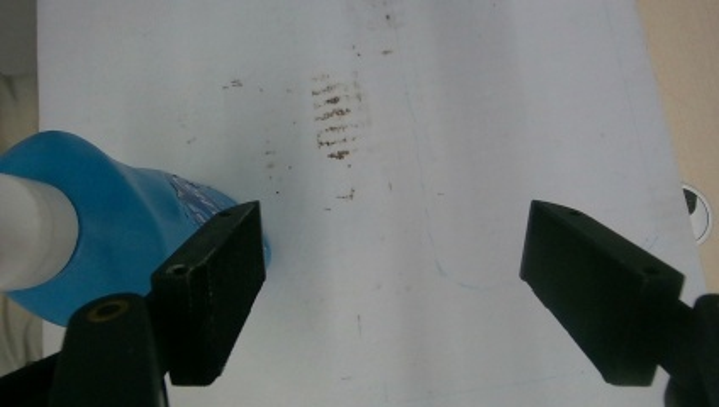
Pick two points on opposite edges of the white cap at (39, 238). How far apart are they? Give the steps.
Actual size ≈ 2.9 cm
Edges: (39, 183), (39, 284)
Size in pixels = 284 − 183 = 101 px
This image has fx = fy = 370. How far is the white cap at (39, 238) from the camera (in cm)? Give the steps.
Depth = focal length × actual size / size in pixels = 370 × 2.9 / 101 = 10.6 cm
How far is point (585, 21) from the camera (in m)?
0.309
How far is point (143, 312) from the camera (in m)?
0.061
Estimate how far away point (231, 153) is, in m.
0.293
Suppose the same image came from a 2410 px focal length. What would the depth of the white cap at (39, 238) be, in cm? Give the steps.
Depth = focal length × actual size / size in pixels = 2410 × 2.9 / 101 = 69.2 cm
